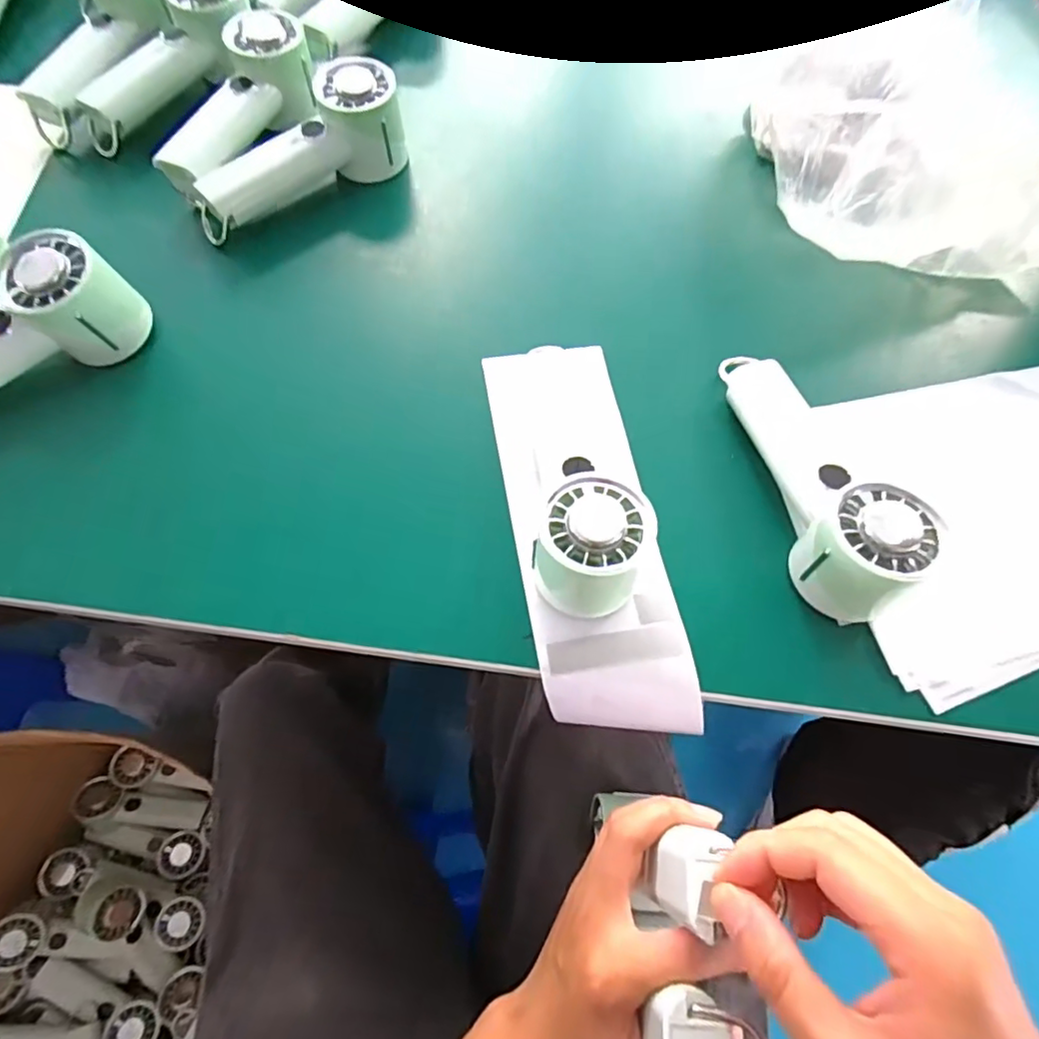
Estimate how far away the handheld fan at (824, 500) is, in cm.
36.1
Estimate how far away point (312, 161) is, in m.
0.43
